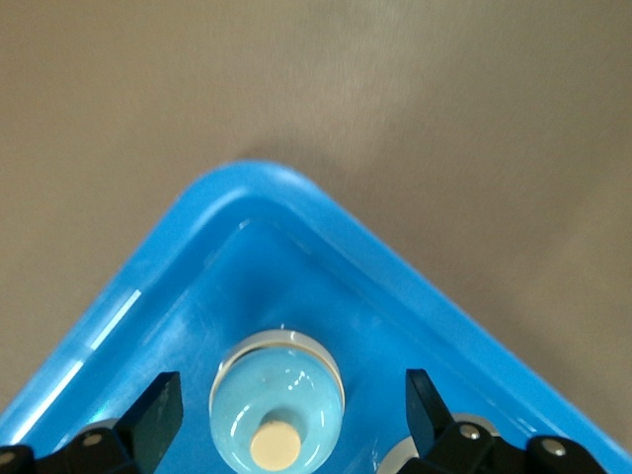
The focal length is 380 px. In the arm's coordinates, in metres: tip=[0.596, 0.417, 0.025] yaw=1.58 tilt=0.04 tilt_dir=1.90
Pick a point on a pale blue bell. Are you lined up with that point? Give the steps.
Pale blue bell: pixel (278, 401)
Where the gripper would land: (292, 377)
Gap right in the picture: about -0.005 m
Gap up in the picture: about -0.007 m
Picture right, in the arm's axes = (cos(yaw), sin(yaw)) = (cos(1.58), sin(1.58)) = (-0.009, 1.000)
Picture up, in the arm's axes = (-sin(yaw), cos(yaw)) = (-1.000, -0.009)
Move = gap right * picture right + gap up * picture up = -0.005 * (-0.009, 1.000) + (-0.007) * (-1.000, -0.009) = (0.007, -0.005) m
New position = tip + move = (0.596, 0.417) + (0.007, -0.005) = (0.603, 0.412) m
Distance to move = sqrt(0.007^2 + (-0.005)^2) = 0.009 m
Lined up (within 0.02 m)? 0.009 < 0.02, so yes
